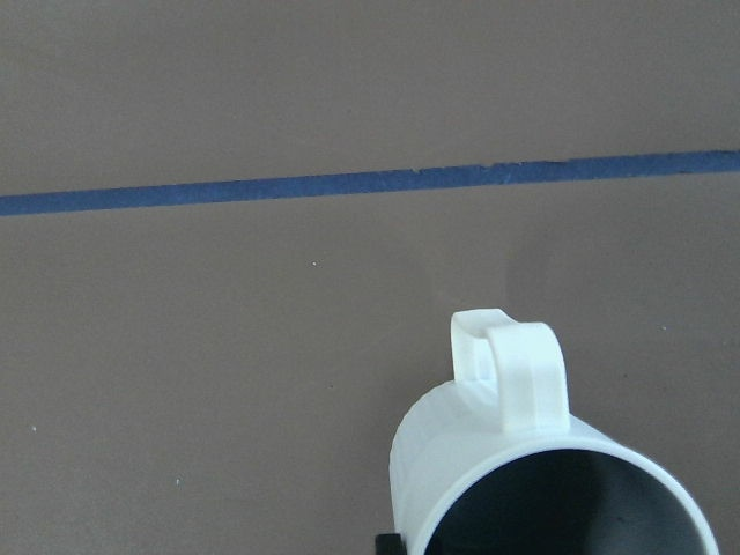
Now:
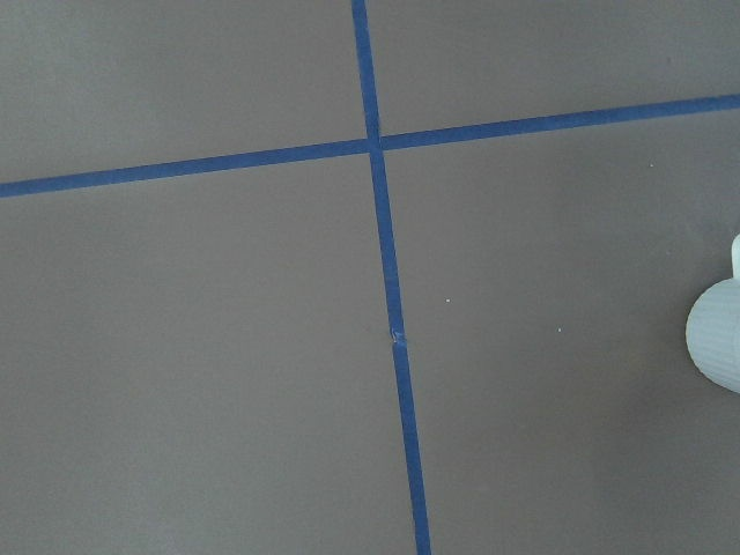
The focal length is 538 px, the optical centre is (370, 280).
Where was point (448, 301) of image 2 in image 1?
[40, 426]
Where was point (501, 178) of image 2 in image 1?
[113, 266]
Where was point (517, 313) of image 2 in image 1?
[129, 451]
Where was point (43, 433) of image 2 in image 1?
out of view
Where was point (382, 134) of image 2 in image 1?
out of view
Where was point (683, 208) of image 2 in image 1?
[358, 325]
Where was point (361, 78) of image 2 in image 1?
out of view
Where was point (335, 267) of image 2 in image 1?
out of view
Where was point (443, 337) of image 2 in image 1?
[34, 472]
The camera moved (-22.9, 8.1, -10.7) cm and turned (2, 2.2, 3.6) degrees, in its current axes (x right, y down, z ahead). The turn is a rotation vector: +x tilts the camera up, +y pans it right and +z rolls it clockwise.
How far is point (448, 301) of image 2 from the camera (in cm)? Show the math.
In image 1: (40, 426)
Lens distortion: small
Corrected for the turn = (40, 426) rotated by (-2, -2.2, -3.6) degrees = (18, 472)
Disparity in x = 18 - 448 = -430 px
Pixels from centre = 18 - 370 = -352 px
Depth = (focal length * move right - pixels from centre * move ahead) / disparity = (538 * (-22.9) - (-352) * (-10.7)) / (-430) = (-12320.2 - 3766.4) / (-430) = -16086.6 / (-430) = 37.4 cm
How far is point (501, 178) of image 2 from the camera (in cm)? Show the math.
In image 1: (113, 266)
Lens distortion: small
Corrected for the turn = (113, 266) rotated by (-2, -2.2, -3.6) degrees = (87, 302)
Disparity in x = 87 - 501 = -414 px
Pixels from centre = 87 - 370 = -283 px
Depth = (focal length * move right - pixels from centre * move ahead) / disparity = (538 * (-22.9) - (-283) * (-10.7)) / (-414) = (-12320.2 - 3028.1) / (-414) = -15348.3 / (-414) = 37.1 cm
